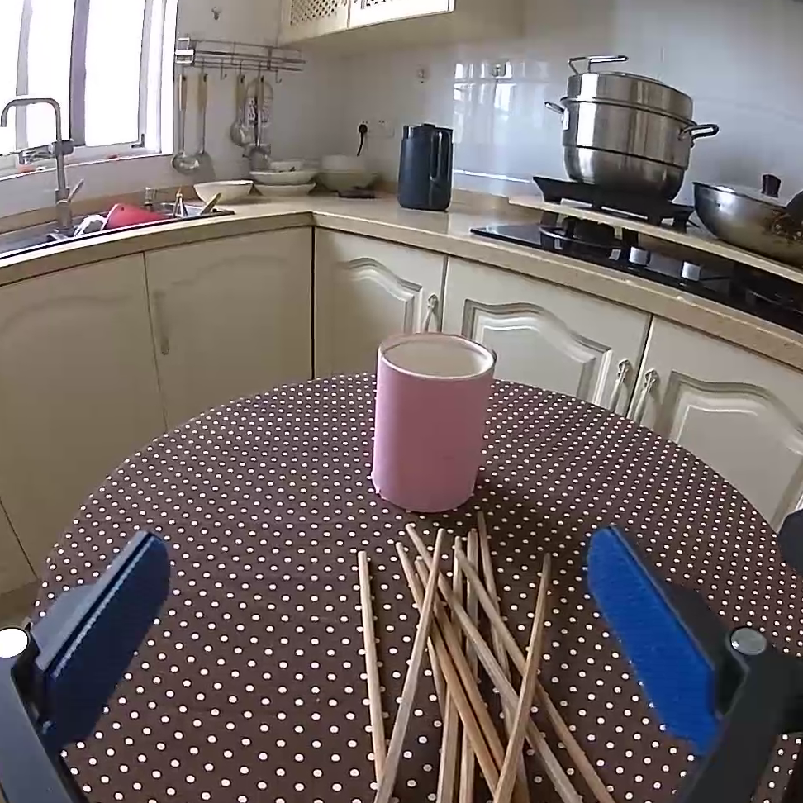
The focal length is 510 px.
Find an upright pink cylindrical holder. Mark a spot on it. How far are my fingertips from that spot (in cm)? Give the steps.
Where the fingertips would meet: at (377, 521), depth ≈ 13.1 cm
Upright pink cylindrical holder: at (429, 434), depth ≈ 34.3 cm
Forward = object depth - fingertip depth = 34.3 - 13.1 = 21.2 cm
Right of the fingertips ≈ 3.5 cm
Down from the fingertips ≈ -0.4 cm
Distance = sqrt(forward^2 + right^2 + down^2) = sqrt(21.2^2 + 3.5^2 + (-0.4)^2) = 21.5 cm
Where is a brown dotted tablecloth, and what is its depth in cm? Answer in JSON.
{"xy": [225, 482], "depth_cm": 38.7}
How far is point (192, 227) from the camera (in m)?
0.97
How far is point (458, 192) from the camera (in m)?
1.54
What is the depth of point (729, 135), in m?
0.90
